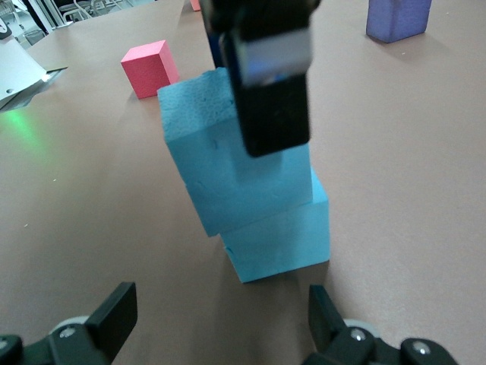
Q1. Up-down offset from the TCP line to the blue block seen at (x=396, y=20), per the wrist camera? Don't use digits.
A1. Up by twenty-six centimetres.

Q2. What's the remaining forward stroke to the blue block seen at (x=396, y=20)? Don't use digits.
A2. Twenty-seven centimetres.

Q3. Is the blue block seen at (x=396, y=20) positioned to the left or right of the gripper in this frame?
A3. Right.

